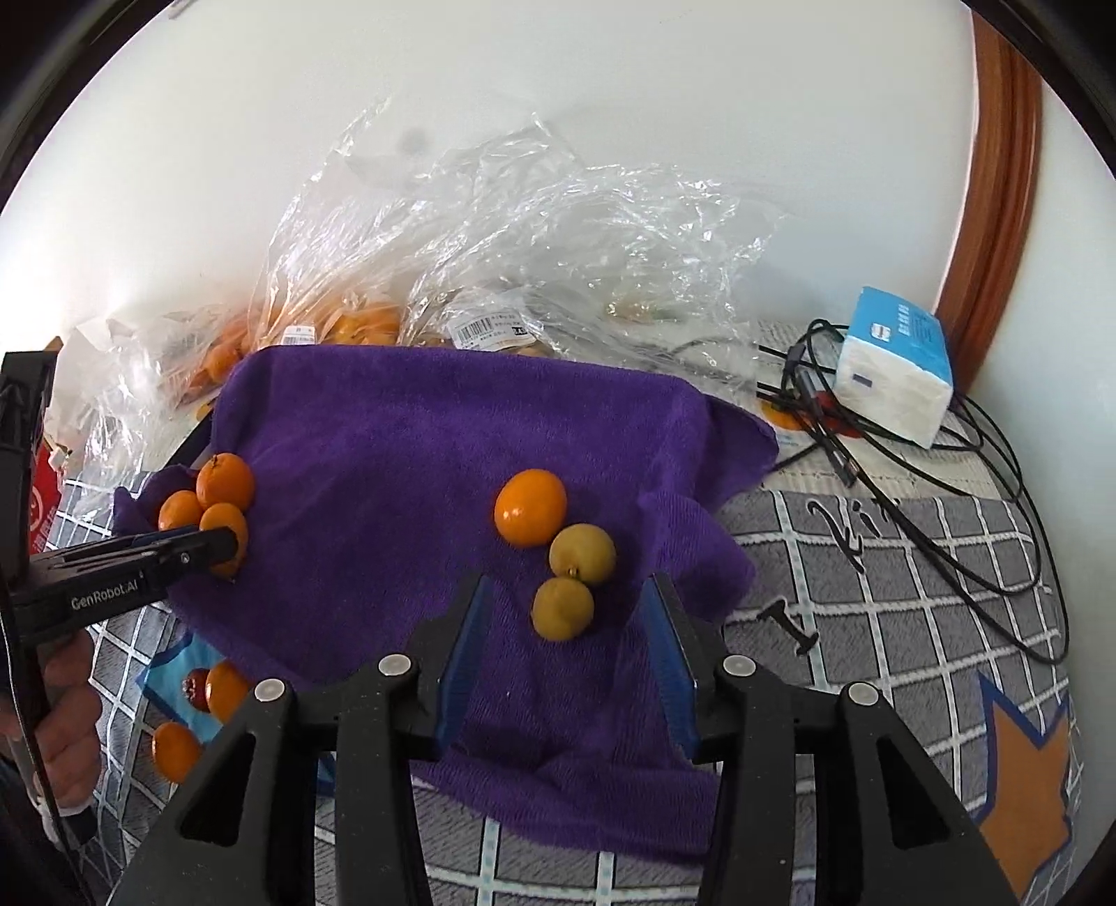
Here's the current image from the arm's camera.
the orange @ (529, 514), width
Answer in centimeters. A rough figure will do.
3 centimeters.

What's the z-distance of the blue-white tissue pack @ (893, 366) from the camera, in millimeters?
217 millimeters.

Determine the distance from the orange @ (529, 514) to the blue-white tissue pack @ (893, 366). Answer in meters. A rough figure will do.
0.25 meters.

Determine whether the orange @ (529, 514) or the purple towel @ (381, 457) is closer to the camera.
The orange.

